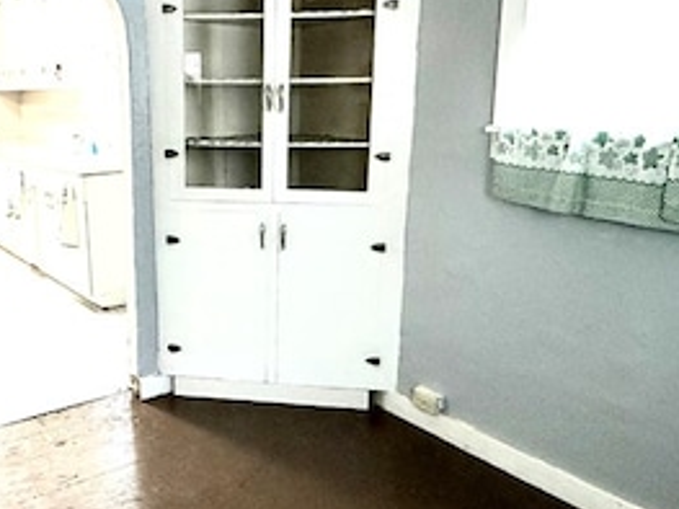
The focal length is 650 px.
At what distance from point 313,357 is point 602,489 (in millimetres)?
1202

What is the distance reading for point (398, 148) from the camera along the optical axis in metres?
2.71

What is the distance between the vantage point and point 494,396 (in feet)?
8.52

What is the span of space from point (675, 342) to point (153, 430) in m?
1.94

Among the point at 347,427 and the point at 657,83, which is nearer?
the point at 657,83

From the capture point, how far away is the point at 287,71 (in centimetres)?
266

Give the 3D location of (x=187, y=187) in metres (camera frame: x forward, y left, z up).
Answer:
(2.79, 0.70, 0.30)

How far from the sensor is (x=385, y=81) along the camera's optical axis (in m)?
2.65

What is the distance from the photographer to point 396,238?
281cm

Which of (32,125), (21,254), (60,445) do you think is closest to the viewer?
(60,445)

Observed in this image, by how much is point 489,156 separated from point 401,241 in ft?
1.78

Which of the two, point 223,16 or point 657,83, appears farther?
point 223,16

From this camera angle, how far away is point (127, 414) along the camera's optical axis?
2.81 meters

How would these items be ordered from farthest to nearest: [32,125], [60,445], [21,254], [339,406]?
[32,125] > [21,254] > [339,406] > [60,445]

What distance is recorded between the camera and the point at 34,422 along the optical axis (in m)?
2.66

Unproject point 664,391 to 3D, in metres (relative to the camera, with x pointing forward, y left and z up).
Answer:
(2.13, -0.95, -0.41)

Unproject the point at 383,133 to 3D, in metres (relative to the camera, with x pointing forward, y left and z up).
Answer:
(2.70, -0.15, 0.50)

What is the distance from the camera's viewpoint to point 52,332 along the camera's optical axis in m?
3.68

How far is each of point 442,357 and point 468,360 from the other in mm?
126

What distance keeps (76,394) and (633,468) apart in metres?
2.29

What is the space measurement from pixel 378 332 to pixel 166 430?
1.00m

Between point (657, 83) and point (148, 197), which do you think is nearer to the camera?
point (657, 83)

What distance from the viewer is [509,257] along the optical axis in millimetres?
2479
